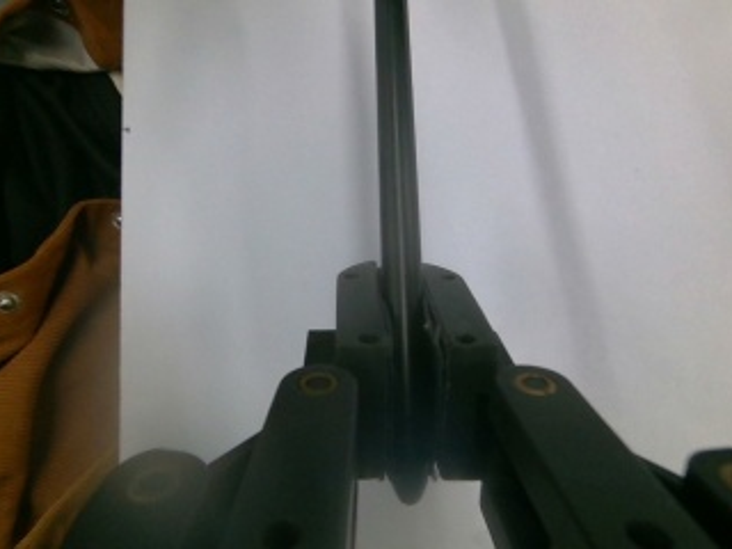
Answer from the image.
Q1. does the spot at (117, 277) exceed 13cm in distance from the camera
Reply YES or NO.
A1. YES

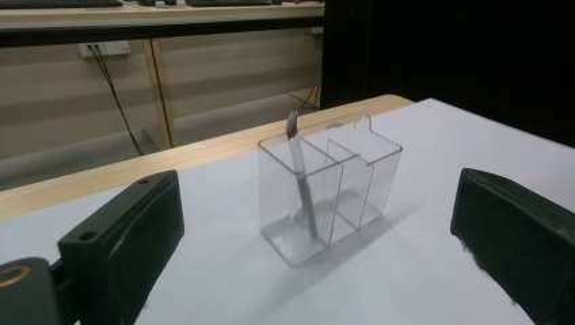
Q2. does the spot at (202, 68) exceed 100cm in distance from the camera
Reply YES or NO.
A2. YES

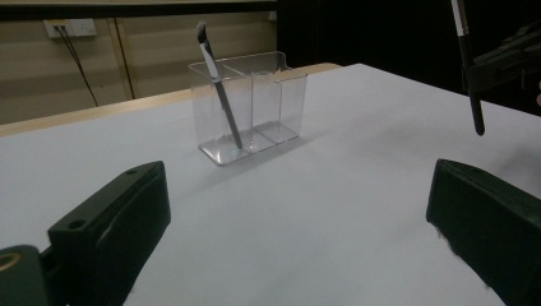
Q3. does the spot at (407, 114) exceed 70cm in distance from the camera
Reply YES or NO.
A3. NO

